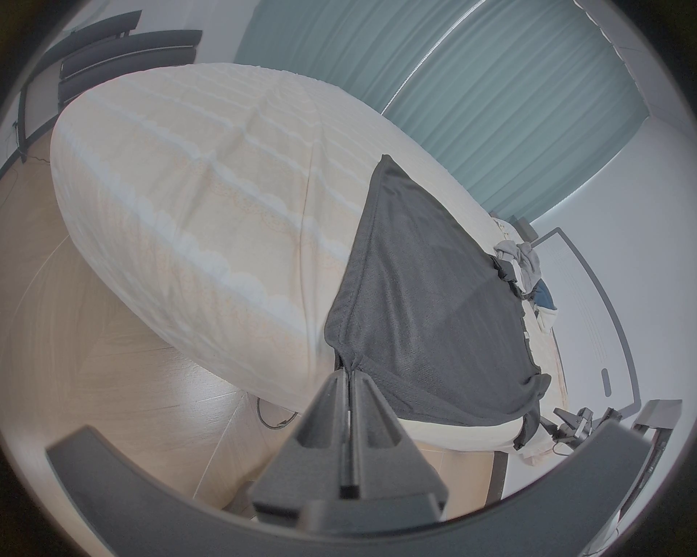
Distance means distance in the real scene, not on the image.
distance point (361, 330) to point (355, 203): 16 cm.
camera range to point (378, 206): 24 cm.
measured depth of point (242, 407): 37 cm.
